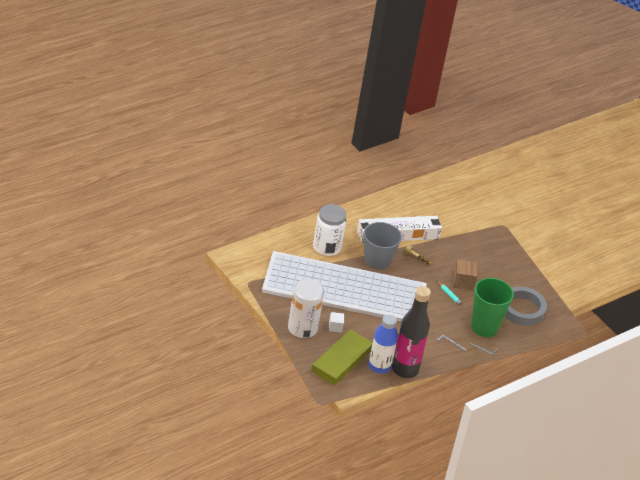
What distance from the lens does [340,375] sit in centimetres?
355.8

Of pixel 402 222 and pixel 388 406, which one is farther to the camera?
pixel 388 406

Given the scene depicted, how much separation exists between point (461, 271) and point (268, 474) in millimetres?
877

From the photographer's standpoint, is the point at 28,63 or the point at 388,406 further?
the point at 28,63

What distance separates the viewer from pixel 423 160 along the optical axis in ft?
17.660

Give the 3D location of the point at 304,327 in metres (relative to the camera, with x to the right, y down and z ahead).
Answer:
(-0.033, 0.189, 3.627)

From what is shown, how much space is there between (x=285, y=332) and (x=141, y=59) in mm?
2156

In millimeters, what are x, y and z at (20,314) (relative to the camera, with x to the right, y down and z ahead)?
(-829, 206, 4650)

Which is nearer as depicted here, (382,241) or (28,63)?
(382,241)

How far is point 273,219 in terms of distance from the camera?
5079 millimetres

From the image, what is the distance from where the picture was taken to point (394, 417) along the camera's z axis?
454.0 centimetres

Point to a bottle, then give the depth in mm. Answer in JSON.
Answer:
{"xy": [412, 336], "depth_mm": 3521}

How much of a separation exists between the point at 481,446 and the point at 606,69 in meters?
2.964

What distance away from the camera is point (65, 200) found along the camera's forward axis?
502.4 cm

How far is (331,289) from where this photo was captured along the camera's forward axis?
147.85 inches

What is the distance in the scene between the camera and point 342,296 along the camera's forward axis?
3.747 meters

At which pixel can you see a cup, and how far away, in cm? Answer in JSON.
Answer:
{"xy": [380, 244], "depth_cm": 388.1}

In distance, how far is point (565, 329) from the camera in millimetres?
3780

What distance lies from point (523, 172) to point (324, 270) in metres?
0.672
